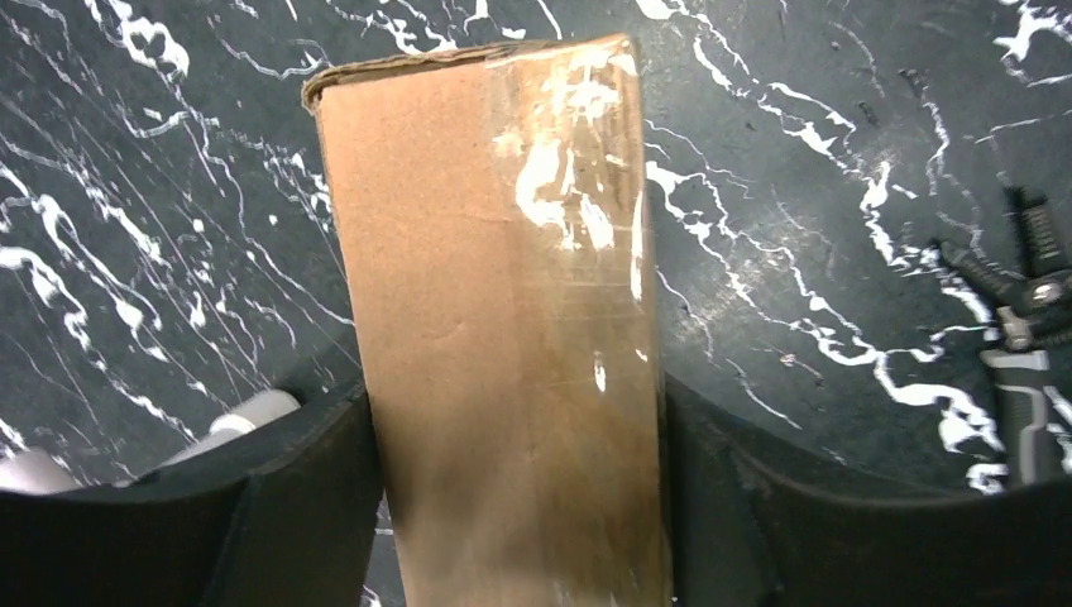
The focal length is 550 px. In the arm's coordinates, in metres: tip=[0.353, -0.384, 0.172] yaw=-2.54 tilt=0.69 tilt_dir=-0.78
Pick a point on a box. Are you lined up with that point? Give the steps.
Box: pixel (482, 139)
Going straight down, the gripper lands at: (517, 373)
Offset right in the picture ≈ 0.002 m
Offset up in the picture ≈ 0.057 m
Picture right, in the arm's axes = (cos(yaw), sin(yaw)) = (cos(-2.54), sin(-2.54)) = (-0.824, -0.566)
Picture up, in the arm's axes = (-sin(yaw), cos(yaw)) = (0.566, -0.824)
Move = offset right · picture right + offset up · picture up = 0.002 · (-0.824, -0.566) + 0.057 · (0.566, -0.824) = (0.031, -0.048) m
Target = tip + move = (0.353, -0.384) + (0.031, -0.048) = (0.384, -0.432) m
Distance to move = √(0.031² + (-0.048)²) = 0.057 m
Lined up (within 0.02 m)? 0.057 ≥ 0.02, so no
